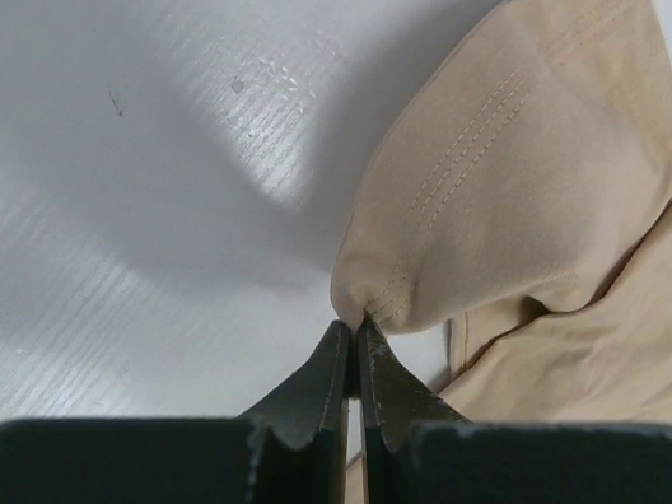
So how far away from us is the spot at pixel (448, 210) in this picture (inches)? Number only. 6.1
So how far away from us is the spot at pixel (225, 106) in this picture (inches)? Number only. 5.4
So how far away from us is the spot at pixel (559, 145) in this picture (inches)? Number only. 5.9
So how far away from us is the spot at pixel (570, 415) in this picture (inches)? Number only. 9.0
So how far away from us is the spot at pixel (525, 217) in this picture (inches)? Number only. 6.0
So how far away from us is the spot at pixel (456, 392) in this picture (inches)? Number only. 8.3
